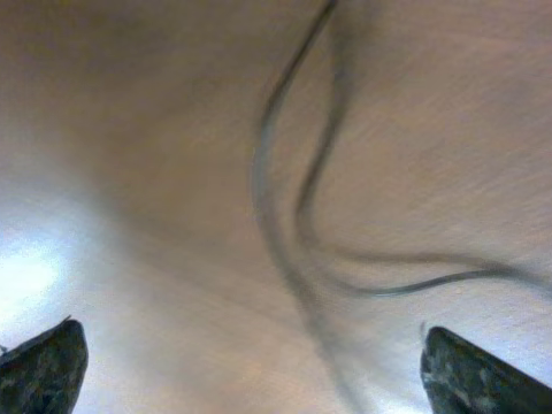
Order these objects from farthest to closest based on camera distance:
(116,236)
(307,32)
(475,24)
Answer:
(116,236) > (307,32) > (475,24)

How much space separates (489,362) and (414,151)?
0.427 ft

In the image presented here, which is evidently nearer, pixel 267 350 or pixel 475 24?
pixel 475 24

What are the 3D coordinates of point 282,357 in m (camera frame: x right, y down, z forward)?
(0.003, 0.087, 0.217)

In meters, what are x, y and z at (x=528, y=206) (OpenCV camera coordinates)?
(0.116, 0.000, 0.177)

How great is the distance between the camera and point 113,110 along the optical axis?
231 mm

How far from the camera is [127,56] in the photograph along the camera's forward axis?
225 mm

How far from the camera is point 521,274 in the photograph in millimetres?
180

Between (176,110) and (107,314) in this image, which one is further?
(107,314)

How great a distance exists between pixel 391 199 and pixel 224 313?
0.383 ft

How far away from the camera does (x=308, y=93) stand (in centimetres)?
19.8

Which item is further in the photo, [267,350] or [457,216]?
[267,350]

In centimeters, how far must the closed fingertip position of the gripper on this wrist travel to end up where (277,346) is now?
13.1

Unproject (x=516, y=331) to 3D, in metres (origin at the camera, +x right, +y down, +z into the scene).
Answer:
(0.115, 0.060, 0.183)

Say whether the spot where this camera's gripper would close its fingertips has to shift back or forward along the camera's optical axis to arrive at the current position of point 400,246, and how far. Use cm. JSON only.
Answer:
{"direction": "forward", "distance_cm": 9.9}

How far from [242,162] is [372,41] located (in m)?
0.091

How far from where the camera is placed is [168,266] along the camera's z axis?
231mm

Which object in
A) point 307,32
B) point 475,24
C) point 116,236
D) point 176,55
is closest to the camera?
point 475,24

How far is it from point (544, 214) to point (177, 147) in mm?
192

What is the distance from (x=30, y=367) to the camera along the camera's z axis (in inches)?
2.76

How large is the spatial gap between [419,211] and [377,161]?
0.032 metres

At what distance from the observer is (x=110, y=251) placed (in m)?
0.242

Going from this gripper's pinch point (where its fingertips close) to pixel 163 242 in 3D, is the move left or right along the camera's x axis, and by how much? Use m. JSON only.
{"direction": "left", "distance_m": 0.065}

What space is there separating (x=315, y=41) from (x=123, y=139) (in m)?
0.130

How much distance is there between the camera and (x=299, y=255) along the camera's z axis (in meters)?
0.208

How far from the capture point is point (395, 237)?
0.636ft

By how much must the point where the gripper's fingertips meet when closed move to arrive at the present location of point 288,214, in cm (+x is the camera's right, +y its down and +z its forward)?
(1.1, -3.0, 11.3)
